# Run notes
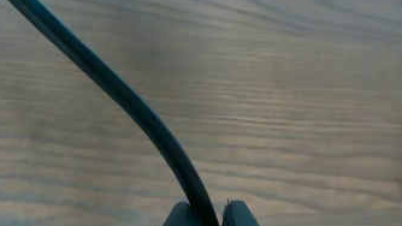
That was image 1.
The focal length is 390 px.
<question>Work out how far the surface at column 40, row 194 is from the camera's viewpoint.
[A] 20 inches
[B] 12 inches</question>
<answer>[B]</answer>
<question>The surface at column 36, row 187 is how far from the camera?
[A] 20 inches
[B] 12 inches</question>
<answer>[B]</answer>
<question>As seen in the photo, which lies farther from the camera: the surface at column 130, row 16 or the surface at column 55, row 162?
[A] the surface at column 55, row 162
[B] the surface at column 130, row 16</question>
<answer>[B]</answer>
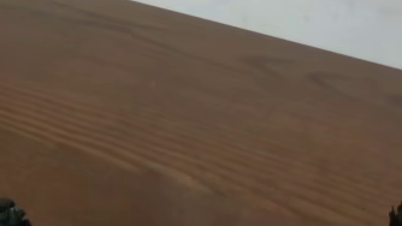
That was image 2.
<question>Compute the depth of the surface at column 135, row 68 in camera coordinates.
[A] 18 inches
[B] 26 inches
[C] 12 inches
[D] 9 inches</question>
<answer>[A]</answer>
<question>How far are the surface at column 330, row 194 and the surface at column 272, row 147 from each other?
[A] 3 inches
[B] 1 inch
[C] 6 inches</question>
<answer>[A]</answer>
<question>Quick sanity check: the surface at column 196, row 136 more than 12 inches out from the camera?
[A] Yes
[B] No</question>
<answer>[A]</answer>
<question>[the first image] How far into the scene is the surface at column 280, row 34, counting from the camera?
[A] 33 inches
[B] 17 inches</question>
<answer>[B]</answer>
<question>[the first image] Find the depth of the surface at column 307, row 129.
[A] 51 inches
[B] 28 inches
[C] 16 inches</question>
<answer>[C]</answer>
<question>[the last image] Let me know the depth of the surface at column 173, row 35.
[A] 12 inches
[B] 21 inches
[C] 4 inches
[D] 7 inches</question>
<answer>[B]</answer>
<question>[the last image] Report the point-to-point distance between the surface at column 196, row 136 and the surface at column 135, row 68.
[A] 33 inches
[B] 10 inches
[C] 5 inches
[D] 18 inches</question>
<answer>[C]</answer>
